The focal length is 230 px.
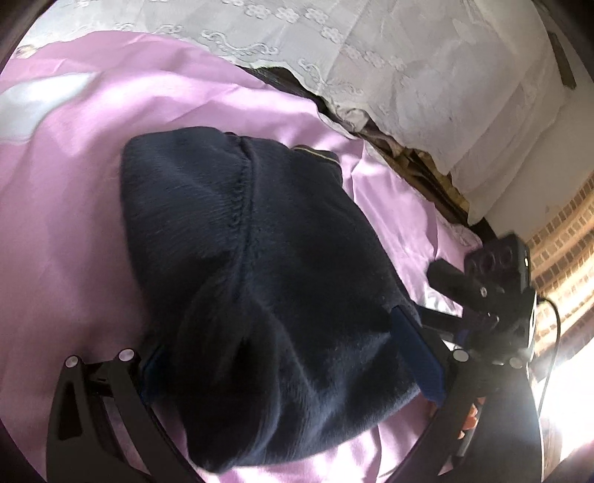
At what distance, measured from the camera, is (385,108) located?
18.18 inches

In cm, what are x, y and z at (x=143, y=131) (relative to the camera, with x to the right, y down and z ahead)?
(-11.1, -8.2, 12.5)

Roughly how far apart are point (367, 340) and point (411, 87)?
0.586 meters

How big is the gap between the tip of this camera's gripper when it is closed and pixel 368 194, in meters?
0.268

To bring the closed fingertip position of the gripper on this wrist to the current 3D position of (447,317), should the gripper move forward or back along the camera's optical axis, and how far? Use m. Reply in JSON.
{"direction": "forward", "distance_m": 0.041}

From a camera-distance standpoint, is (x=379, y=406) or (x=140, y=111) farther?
(x=140, y=111)

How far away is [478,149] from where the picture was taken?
19.68 inches

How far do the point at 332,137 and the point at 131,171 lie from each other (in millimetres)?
333

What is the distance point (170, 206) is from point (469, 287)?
6.41 inches

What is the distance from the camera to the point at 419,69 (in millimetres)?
369

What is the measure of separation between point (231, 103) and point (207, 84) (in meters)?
0.044

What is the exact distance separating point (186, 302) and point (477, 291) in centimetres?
14.8

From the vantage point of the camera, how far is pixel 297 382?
0.076 m

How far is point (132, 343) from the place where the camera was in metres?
0.068

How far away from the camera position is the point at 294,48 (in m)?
0.362

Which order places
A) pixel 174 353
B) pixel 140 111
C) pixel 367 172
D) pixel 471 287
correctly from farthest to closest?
pixel 367 172 → pixel 140 111 → pixel 471 287 → pixel 174 353

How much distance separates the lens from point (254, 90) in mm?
265

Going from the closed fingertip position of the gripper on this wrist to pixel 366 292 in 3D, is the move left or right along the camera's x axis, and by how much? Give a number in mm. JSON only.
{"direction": "right", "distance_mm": 39}

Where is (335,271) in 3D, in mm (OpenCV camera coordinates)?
(22, 14, 120)

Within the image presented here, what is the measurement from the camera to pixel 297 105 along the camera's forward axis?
0.335 meters

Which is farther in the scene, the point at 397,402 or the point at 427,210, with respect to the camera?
the point at 427,210

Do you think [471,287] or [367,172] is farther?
[367,172]

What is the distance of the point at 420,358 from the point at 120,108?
250 mm

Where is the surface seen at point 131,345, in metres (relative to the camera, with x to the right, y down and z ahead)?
(-0.065, 0.040, 0.067)

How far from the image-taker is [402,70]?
381 millimetres

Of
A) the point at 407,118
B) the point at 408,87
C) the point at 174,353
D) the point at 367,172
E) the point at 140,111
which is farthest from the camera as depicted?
the point at 407,118

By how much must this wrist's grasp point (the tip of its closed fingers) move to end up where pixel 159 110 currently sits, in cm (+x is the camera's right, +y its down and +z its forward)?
(-11.7, -15.1, 1.7)
